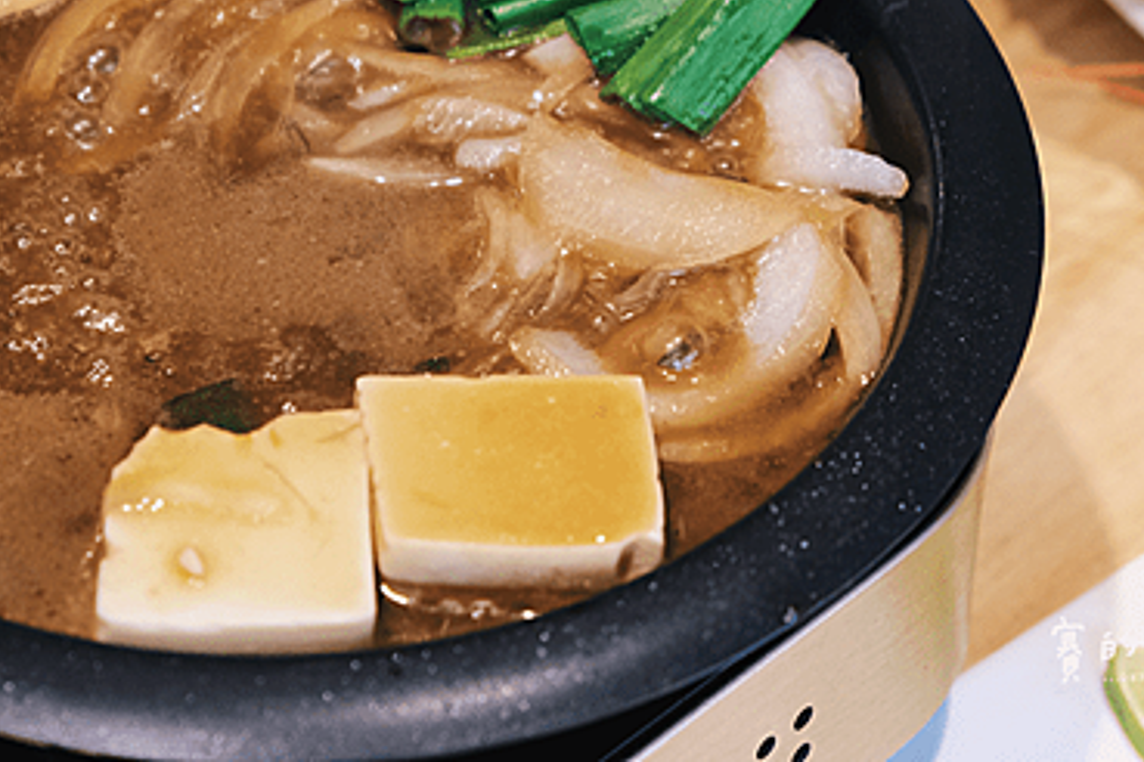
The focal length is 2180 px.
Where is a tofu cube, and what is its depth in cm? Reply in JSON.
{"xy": [513, 478], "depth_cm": 30.1}
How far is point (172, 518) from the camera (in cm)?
29.9
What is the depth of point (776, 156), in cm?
35.8
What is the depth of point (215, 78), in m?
0.366
